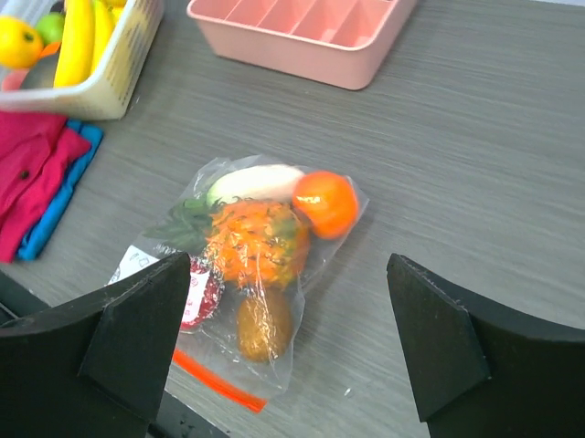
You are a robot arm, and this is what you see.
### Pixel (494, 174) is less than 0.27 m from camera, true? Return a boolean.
false

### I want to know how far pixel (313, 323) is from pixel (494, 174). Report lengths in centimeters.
27.6 cm

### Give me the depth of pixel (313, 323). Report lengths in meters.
0.395 m

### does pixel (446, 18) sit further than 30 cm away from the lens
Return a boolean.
true

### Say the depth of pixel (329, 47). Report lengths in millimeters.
452 mm

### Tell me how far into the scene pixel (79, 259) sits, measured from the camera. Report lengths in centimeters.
49.1 cm

